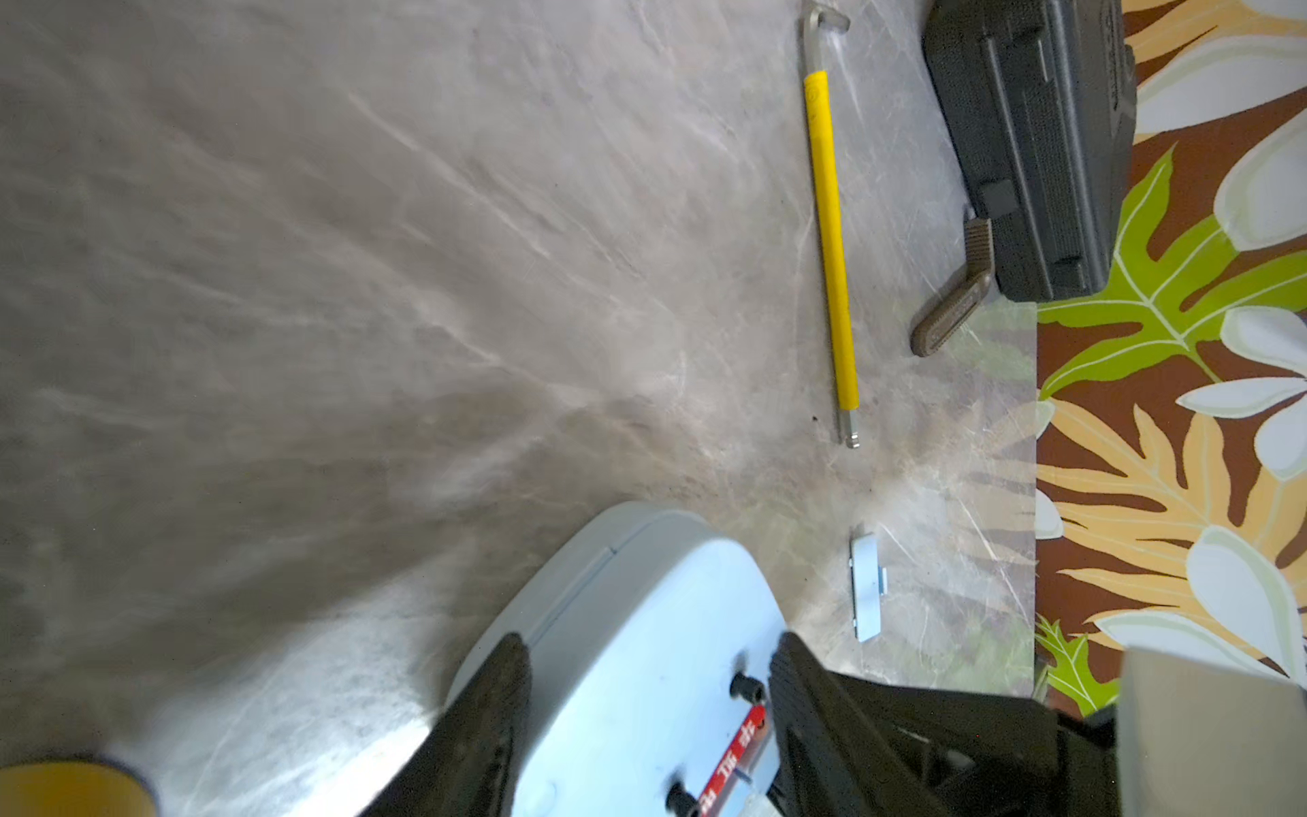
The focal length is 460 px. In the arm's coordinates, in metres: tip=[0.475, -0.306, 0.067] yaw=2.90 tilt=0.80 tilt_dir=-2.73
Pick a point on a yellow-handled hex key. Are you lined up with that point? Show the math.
Yellow-handled hex key: pixel (846, 389)
Spot straight below the gripper: (628, 647)
Offset right in the image ≈ 0.156 m
Offset up in the image ≈ 0.055 m
Image right, in the arm's axes = (cos(yaw), sin(yaw)) = (cos(2.90), sin(2.90)) = (-0.971, 0.239)
Image up, in the arm's axes = (-sin(yaw), cos(yaw)) = (-0.239, -0.971)
Move = offset right * image right + offset up * image up = 0.156 * (-0.971, 0.239) + 0.055 * (-0.239, -0.971) = (-0.165, -0.016) m
Goal = tip + move = (0.475, -0.306) + (-0.165, -0.016) = (0.310, -0.322) m
Length of the move = sqrt((-0.165)^2 + (-0.016)^2) = 0.166 m
Lined up (within 0.02 m)? 0.166 >= 0.02, so no
